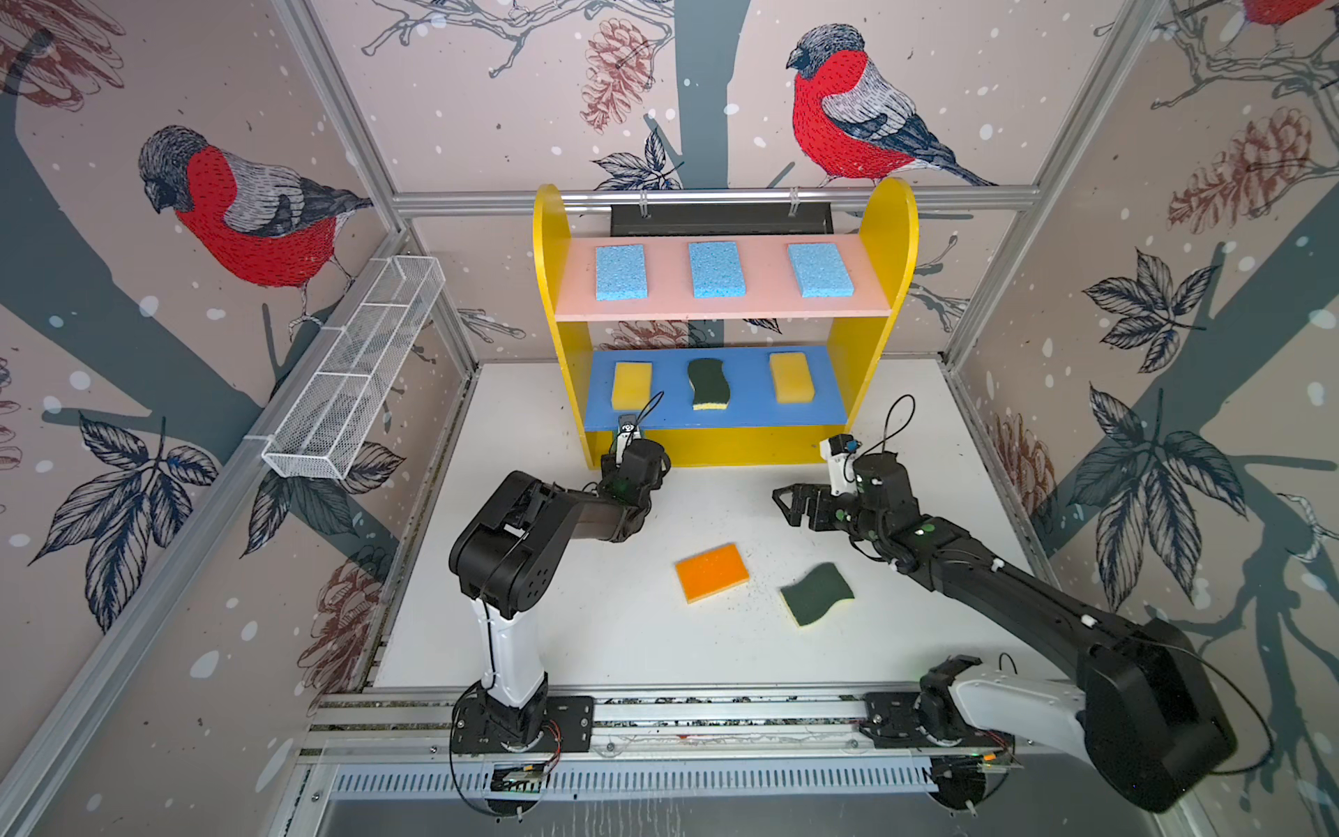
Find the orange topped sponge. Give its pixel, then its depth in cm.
(704, 575), 88.0 cm
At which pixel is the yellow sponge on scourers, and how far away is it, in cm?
(793, 379), 97.5 cm
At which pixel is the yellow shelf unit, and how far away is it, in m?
(687, 406), 0.954 m
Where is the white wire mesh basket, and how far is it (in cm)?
(388, 323), 86.9 cm
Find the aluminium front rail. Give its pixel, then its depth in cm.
(390, 725), 76.3 cm
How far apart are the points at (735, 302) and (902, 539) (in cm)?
39.2
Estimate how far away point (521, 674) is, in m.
0.61
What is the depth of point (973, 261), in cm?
107.4
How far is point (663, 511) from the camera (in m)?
0.97
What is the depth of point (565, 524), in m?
0.53
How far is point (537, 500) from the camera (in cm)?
57.7
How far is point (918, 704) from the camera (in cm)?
74.4
